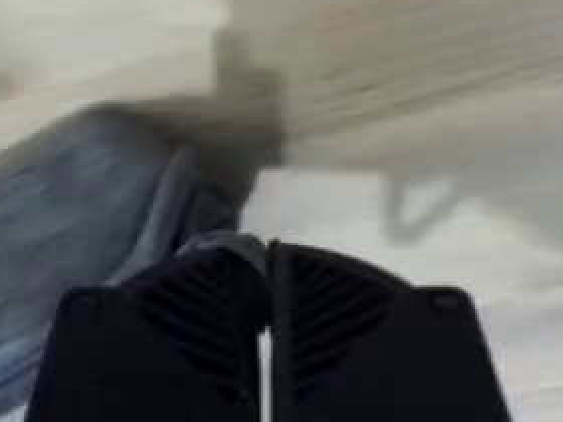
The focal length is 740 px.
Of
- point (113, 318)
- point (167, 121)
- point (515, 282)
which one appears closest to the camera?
point (113, 318)

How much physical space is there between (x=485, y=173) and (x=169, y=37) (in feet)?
0.40

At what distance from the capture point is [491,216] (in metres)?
0.28

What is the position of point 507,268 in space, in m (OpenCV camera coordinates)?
(0.088, 0.022, 0.292)

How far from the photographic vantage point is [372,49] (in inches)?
9.76

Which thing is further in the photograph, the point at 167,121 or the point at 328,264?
the point at 167,121

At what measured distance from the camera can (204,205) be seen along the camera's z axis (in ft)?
0.84

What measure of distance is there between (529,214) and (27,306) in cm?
18.2

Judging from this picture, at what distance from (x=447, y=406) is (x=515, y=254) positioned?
17.6 centimetres

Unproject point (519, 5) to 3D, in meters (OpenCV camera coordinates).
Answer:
(0.076, -0.066, 0.236)

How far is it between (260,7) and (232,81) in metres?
0.03

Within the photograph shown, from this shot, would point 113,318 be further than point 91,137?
No

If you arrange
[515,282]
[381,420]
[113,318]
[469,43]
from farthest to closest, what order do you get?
[515,282], [469,43], [113,318], [381,420]

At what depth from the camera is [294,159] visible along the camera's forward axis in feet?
0.90

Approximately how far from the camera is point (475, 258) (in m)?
0.29

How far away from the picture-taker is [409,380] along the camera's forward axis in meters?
0.13

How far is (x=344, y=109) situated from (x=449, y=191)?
0.05 metres

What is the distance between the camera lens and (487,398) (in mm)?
127

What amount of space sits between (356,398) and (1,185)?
186 millimetres

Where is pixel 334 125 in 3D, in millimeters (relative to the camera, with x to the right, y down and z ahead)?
(19, -31, 264)

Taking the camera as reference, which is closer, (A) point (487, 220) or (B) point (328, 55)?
(B) point (328, 55)

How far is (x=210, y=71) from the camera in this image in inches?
10.10

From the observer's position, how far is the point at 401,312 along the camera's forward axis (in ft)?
0.49
